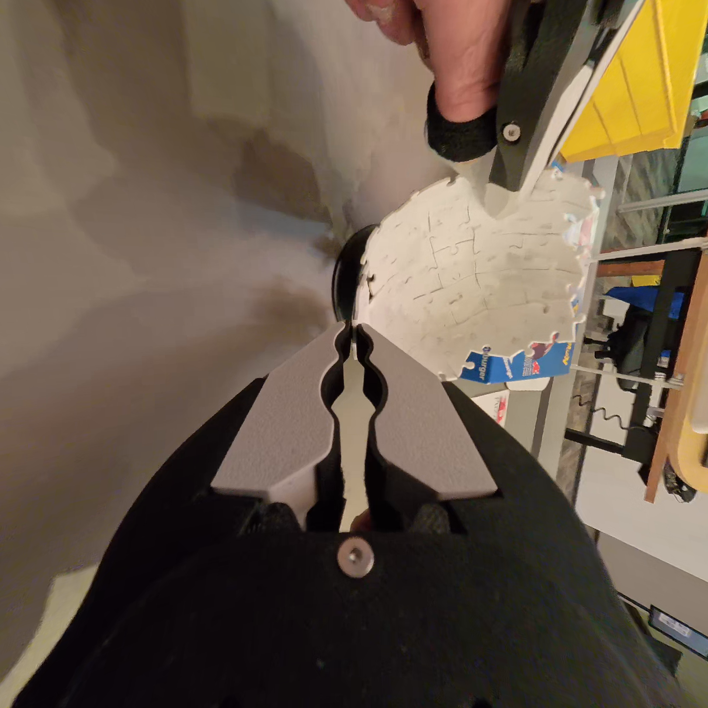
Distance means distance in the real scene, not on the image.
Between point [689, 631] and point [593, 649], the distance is 3.431 metres.
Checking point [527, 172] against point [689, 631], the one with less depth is point [527, 172].
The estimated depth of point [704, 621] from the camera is 3.270 metres.
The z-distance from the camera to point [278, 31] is 0.142 metres.
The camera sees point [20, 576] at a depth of 0.112 metres.
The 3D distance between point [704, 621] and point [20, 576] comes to 5.837 metres.
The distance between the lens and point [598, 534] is 3.958 metres.
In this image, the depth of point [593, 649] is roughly 0.041 metres.
